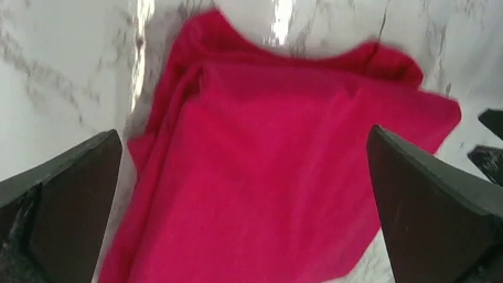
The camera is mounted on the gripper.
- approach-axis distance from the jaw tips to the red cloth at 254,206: 1.7 inches
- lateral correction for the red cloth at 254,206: 0.3 inches right
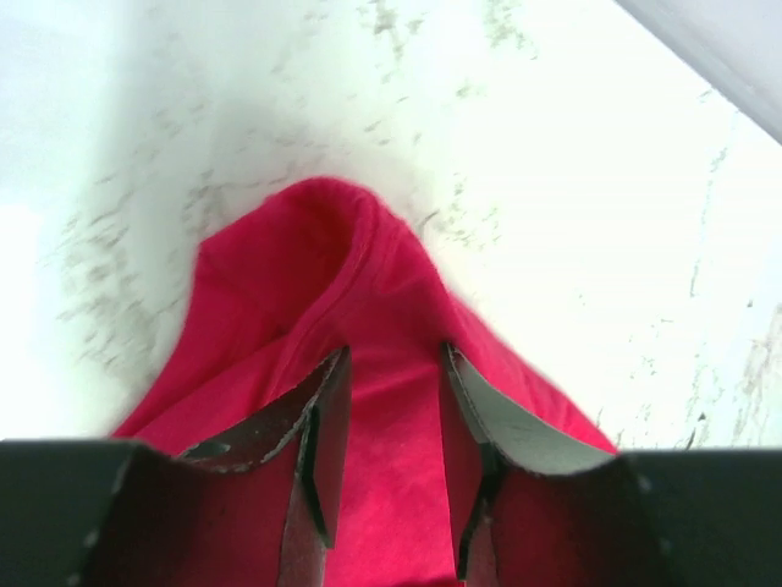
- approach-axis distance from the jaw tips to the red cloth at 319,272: 0.8 inches
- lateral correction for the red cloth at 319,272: 0.9 inches left
